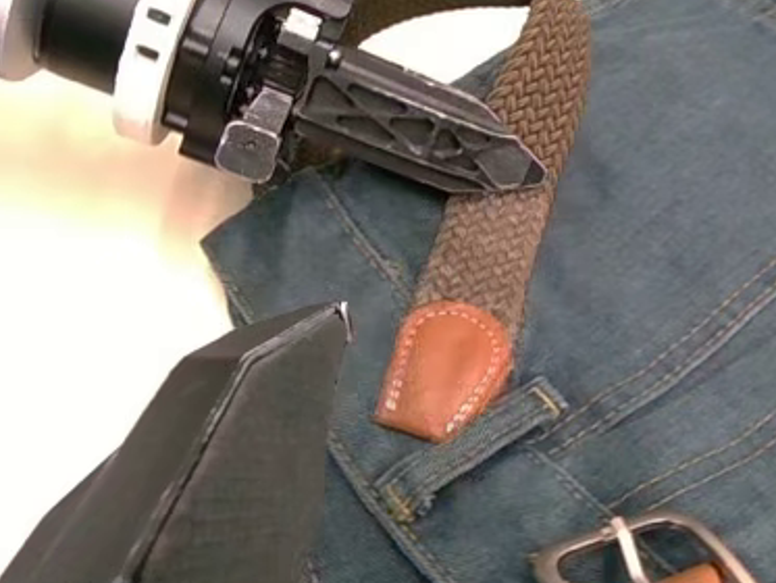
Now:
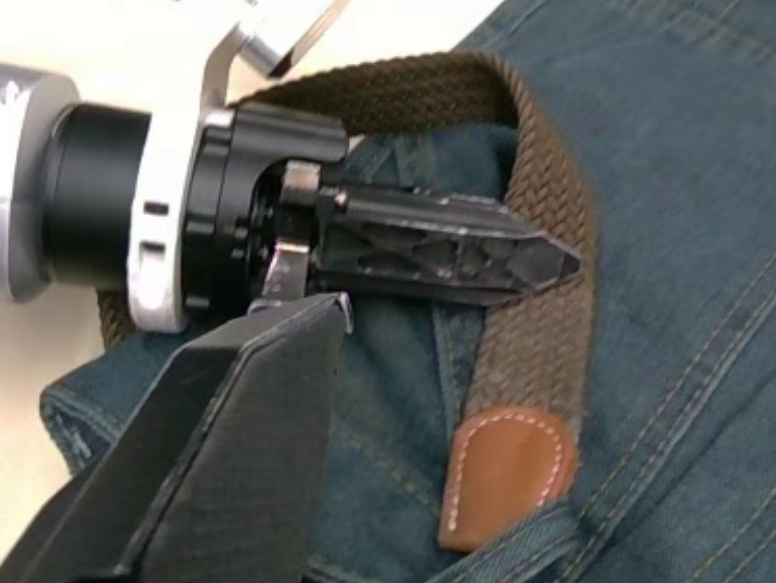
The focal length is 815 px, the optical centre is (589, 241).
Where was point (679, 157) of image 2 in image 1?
[744, 131]
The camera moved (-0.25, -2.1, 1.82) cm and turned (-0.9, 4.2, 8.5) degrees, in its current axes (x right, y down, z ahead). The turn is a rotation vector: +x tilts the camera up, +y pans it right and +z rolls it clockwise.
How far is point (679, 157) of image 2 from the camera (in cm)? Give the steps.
Same point in image 1: (744, 131)
Lens distortion: small
With the camera's turn undone = (744, 131) rotated by (0.9, -4.2, -8.5) degrees = (665, 102)
Parallax in y = 102 - 157 = -55 px
Pixels from centre = 102 - 241 = -139 px
Depth = (focal length * move down - pixels from centre * move ahead) / parallax = (815 * (-2.1) - (-139) * 1.82) / (-55) = (-1711.5 - (-252.98)) / (-55) = -1458.52 / (-55) = 26.5 cm
